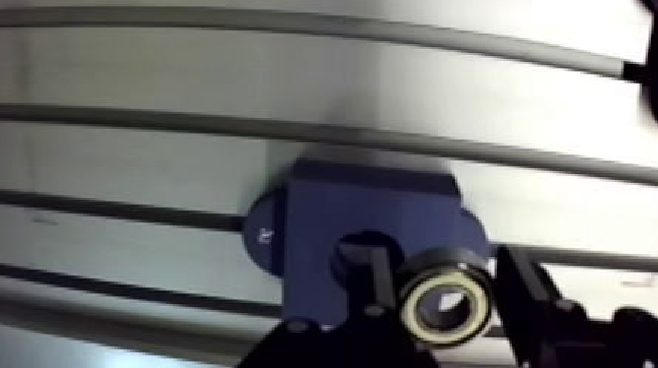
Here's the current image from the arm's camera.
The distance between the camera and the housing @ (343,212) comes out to 25 cm.
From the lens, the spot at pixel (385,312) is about 13 cm away.
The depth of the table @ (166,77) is 25 cm.
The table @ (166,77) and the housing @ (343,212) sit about 10 cm from each other.
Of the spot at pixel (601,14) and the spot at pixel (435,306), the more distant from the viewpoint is the spot at pixel (601,14).
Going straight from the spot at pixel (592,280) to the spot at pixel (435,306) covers 15 cm.
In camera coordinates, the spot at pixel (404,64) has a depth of 24 cm.
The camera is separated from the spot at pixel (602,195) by 26 cm.
